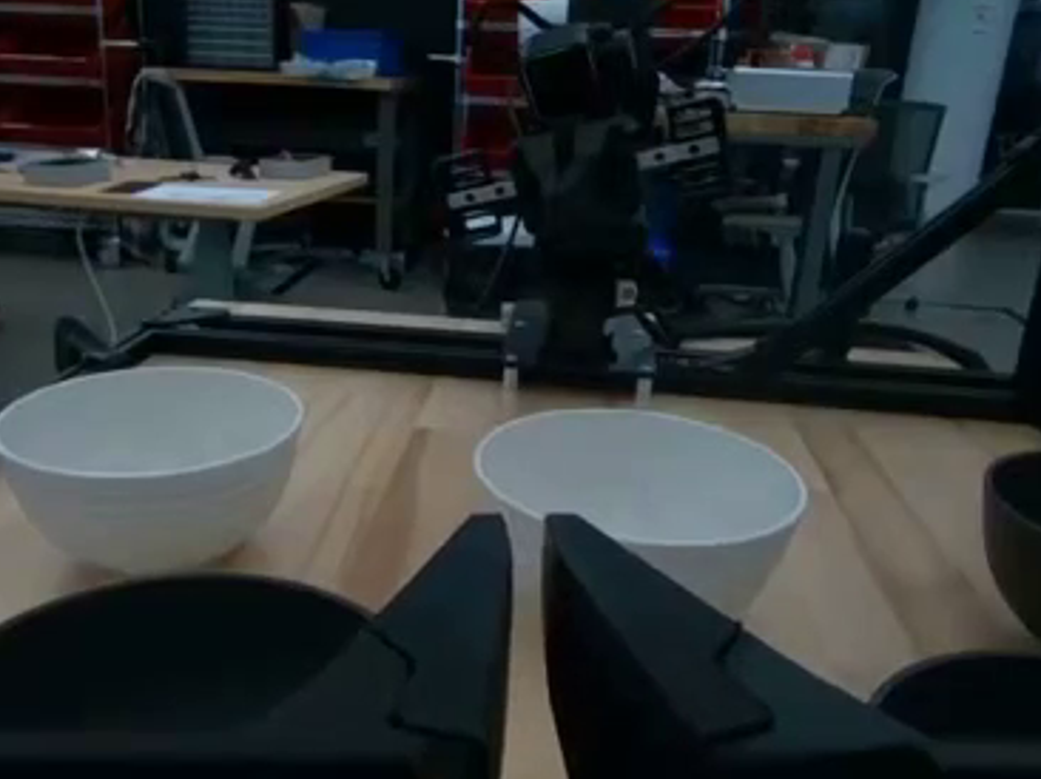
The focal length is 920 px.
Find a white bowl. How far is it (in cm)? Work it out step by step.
Location: (160, 496)
Endpoints: (4, 470), (288, 470)
Apparent size = 288 - 4 = 284 px
Real size: about 12.3 cm
Distance from the camera = focal length * real size / apparent size = 920 * 12.3 / 284 = 39.8 cm
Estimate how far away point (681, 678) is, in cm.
6.7
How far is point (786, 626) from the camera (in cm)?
44.0
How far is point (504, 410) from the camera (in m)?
0.688
